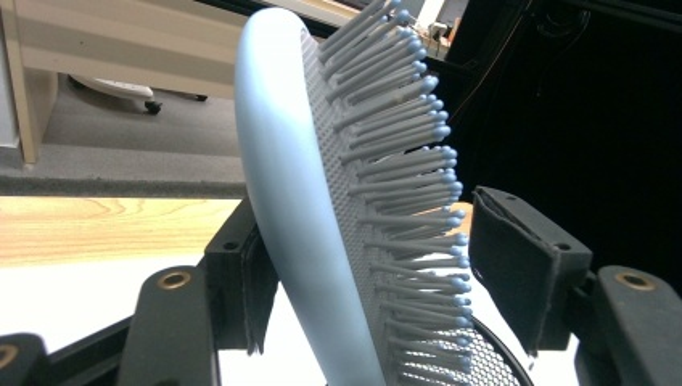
Of the two, the spot at pixel (594, 180) and the spot at pixel (468, 100), the farther is the spot at pixel (468, 100).
In this image, the depth of the spot at pixel (90, 243) is roughly 0.266 meters.
The scene depth at the spot at pixel (137, 16) is 1.013 meters.
The range from the camera to the spot at pixel (529, 36) is 1.178 meters.
